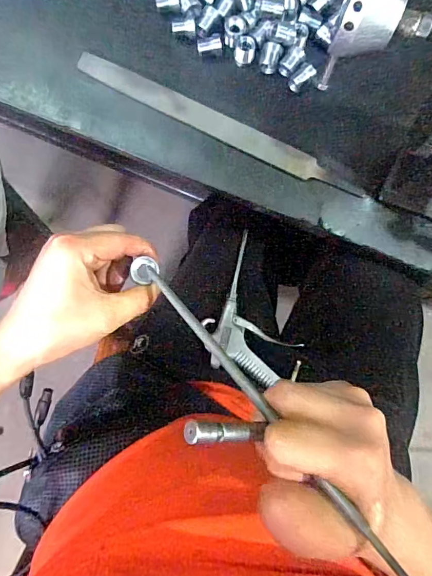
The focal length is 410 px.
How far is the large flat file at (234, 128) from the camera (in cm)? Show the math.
Opposite edges: (79, 60), (362, 194)
Physical size ≈ 30.2 cm
Apparent size = √((362 - 79)² + (194 - 60)²) = 313 px
Depth = focal length · physical size / apparent size = 410 · 30.2 / 313 = 39.6 cm
